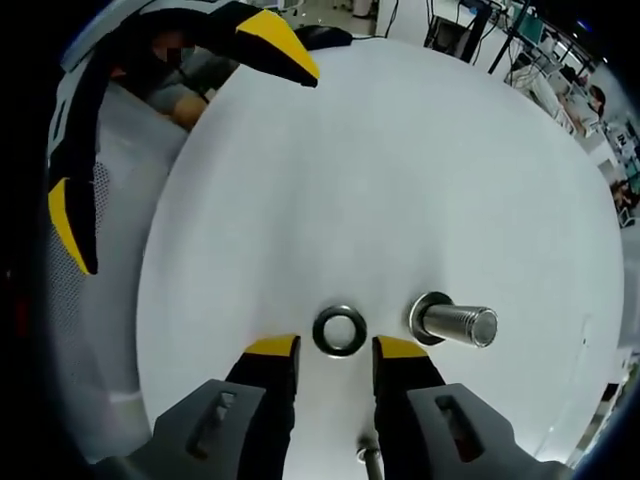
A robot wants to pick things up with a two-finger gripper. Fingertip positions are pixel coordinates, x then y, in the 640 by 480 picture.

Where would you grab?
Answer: [[443, 263], [450, 376]]

